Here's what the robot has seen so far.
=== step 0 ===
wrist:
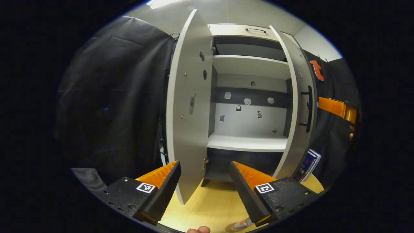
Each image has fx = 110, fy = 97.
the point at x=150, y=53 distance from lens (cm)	51
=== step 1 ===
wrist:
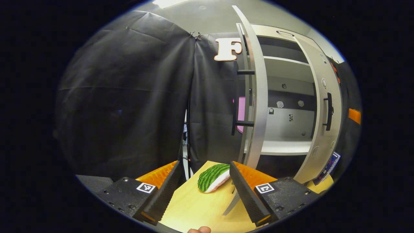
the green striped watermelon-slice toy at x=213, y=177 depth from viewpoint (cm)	45
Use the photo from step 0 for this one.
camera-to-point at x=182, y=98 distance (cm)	19
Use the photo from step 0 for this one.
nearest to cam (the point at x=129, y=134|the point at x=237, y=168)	point at x=237, y=168
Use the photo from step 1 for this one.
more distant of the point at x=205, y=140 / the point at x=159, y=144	point at x=205, y=140
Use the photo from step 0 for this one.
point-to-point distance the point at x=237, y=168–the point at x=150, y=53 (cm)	84
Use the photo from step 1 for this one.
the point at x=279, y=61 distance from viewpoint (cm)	31
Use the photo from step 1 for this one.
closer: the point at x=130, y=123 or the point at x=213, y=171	point at x=130, y=123
